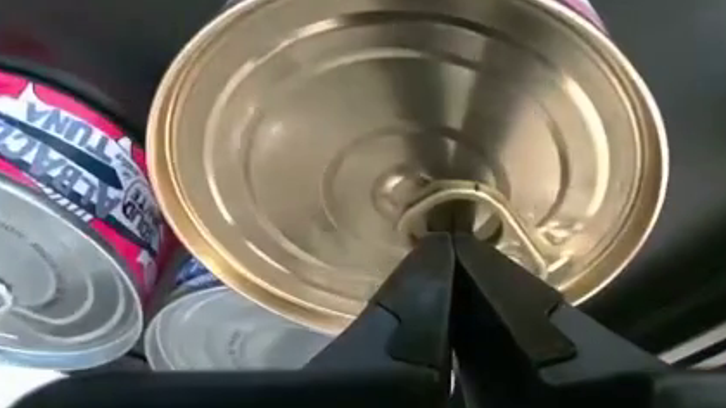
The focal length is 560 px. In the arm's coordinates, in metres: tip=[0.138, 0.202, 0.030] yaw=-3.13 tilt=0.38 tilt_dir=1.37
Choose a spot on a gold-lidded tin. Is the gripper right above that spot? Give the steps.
Gold-lidded tin: pixel (401, 197)
Where the gripper would land: (461, 130)
Offset right in the picture ~ -0.012 m
Offset up in the picture ~ 0.007 m (as if seen from straight overhead; perspective puts the point's pixel below the landing spot)
Picture right, in the arm's axes = (cos(yaw), sin(yaw)) = (cos(-3.13), sin(-3.13)) = (-1.000, -0.012)
Picture up, in the arm's axes = (-sin(yaw), cos(yaw)) = (0.012, -1.000)
Move = offset right * picture right + offset up * picture up = -0.012 * (-1.000, -0.012) + 0.007 * (0.012, -1.000) = (0.012, -0.007) m
Target = tip + move = (0.138, 0.202) + (0.012, -0.007) = (0.150, 0.195) m
Length of the move = sqrt(0.012**2 + (-0.007)**2) = 0.014 m
Lined up (within 0.02 m)? 0.014 < 0.02, so yes
